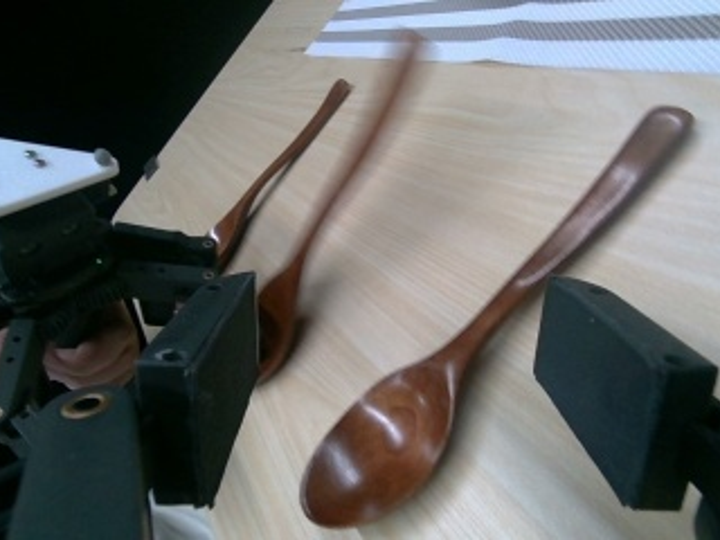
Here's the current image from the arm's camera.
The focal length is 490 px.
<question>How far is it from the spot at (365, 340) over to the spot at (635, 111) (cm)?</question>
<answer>13.6cm.</answer>
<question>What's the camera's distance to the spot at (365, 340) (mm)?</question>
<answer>211mm.</answer>
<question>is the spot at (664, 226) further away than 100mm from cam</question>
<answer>Yes.</answer>
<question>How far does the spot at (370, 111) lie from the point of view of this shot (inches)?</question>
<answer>12.0in.</answer>
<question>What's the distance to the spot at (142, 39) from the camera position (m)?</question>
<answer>0.799m.</answer>
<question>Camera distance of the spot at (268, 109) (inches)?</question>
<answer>16.4in.</answer>
